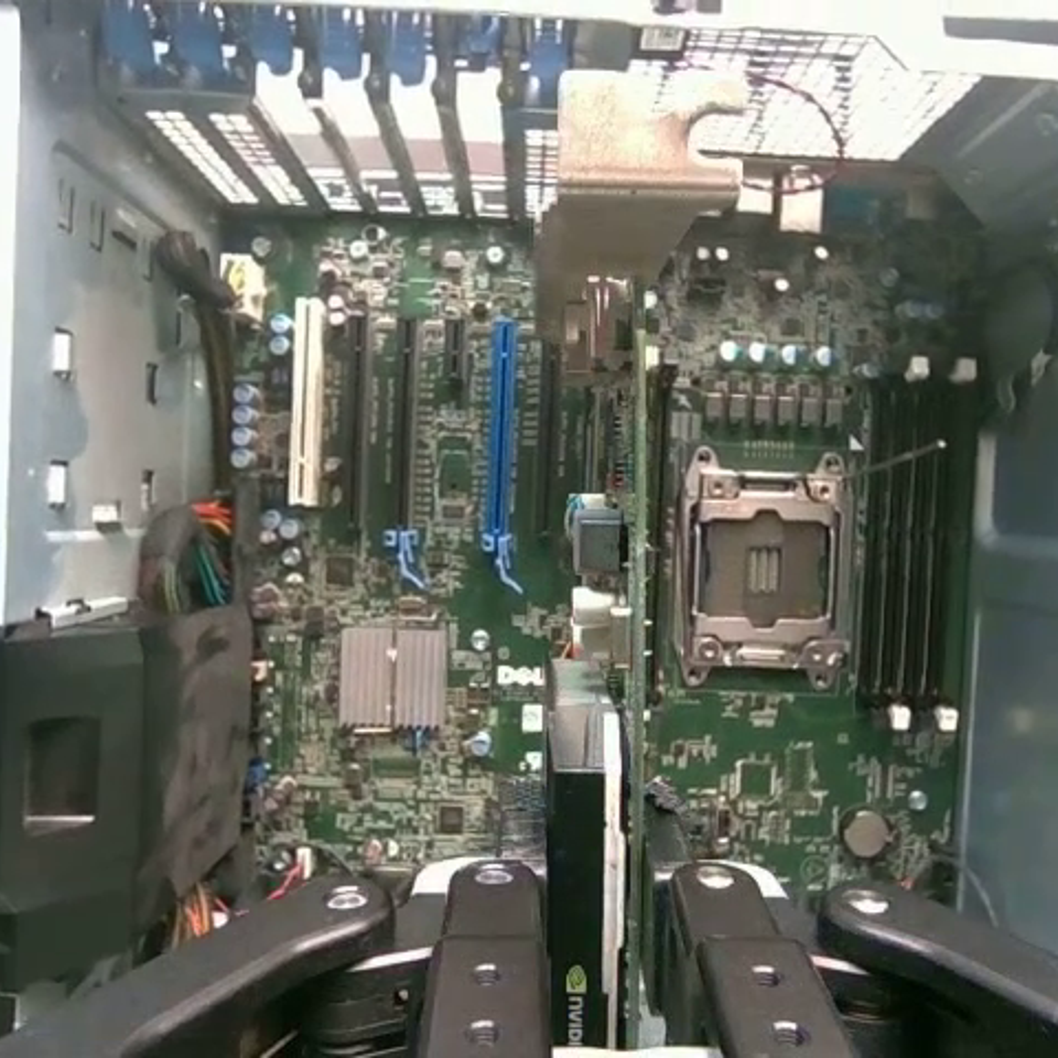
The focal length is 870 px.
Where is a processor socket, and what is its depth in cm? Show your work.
Pixel: (765, 534)
Endpoints: (760, 669), (767, 473)
Size in the image = sqrt((767 - 760)^2 + (669 - 473)^2) = 196 px
Physical size ≈ 8.4 cm
Distance from the camera = focal length * physical size / size in the image = 870 * 8.4 / 196 = 37.3 cm
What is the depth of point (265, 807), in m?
0.368
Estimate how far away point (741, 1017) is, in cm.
7.6
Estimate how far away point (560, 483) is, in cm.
37.1
